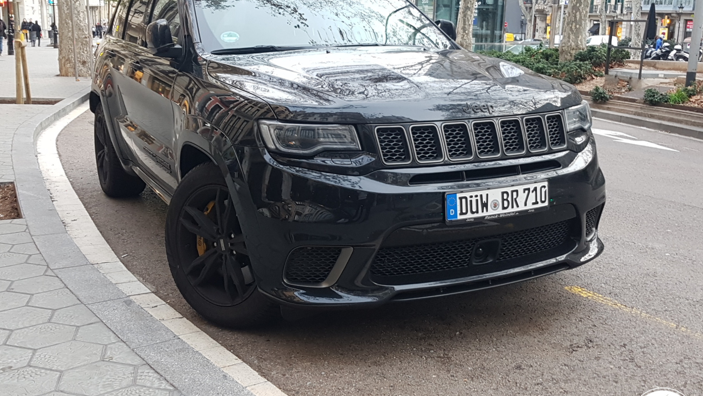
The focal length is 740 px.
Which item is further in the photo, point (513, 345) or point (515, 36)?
point (515, 36)

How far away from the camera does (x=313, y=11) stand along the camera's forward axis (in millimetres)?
4533

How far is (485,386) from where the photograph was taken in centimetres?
314

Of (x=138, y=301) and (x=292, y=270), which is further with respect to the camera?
(x=138, y=301)

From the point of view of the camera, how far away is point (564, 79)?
18564 mm

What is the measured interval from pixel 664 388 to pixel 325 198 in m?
1.64

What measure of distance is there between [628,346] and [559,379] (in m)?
0.53

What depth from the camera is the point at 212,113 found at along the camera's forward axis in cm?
349

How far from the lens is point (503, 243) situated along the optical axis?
3.34 metres

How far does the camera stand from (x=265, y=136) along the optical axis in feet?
10.3

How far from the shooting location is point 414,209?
3034 millimetres

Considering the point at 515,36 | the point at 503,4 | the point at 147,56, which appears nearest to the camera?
the point at 147,56

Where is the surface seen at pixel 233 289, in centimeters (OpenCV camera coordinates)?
(-56, 43, 358)

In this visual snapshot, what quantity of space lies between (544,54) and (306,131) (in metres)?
18.8

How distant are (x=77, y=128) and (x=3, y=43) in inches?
1399

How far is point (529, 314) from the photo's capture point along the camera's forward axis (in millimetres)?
3885

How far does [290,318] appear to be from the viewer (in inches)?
131

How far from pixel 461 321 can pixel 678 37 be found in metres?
65.5

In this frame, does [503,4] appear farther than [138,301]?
Yes

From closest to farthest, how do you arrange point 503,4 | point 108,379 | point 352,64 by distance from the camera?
1. point 108,379
2. point 352,64
3. point 503,4

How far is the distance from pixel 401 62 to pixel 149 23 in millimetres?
2112

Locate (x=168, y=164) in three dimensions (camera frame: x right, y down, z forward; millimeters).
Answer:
(-1043, -191, 4302)

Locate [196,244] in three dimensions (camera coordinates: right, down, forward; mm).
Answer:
(-773, 230, 3780)
